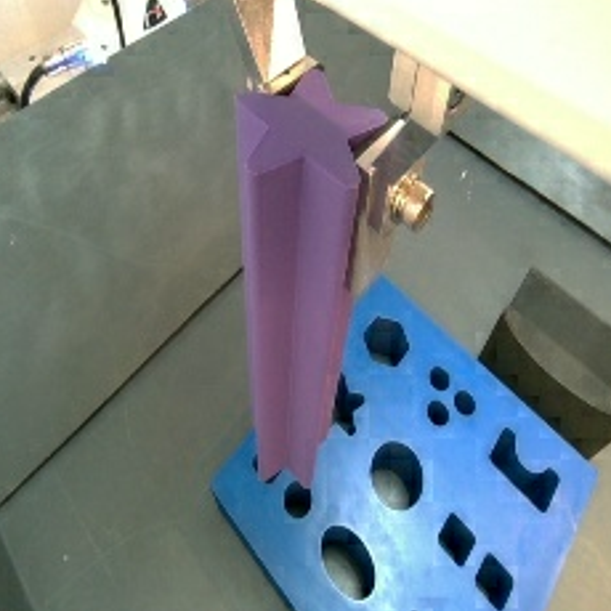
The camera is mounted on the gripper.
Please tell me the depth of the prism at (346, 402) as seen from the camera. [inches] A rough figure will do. 15 in
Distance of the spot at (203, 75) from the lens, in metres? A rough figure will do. 0.45 m
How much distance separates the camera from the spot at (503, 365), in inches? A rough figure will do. 16 in
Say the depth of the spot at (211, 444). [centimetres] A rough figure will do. 40 cm
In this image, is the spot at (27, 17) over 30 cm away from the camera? Yes
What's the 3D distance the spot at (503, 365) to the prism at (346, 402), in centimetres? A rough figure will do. 16 cm
